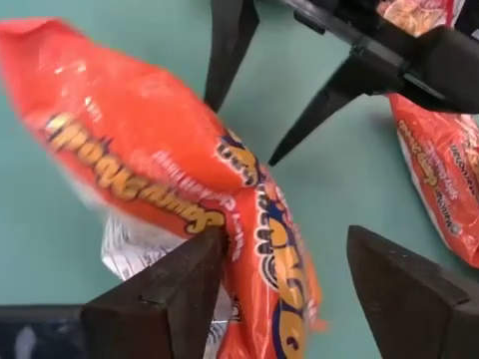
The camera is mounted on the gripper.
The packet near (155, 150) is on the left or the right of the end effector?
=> left
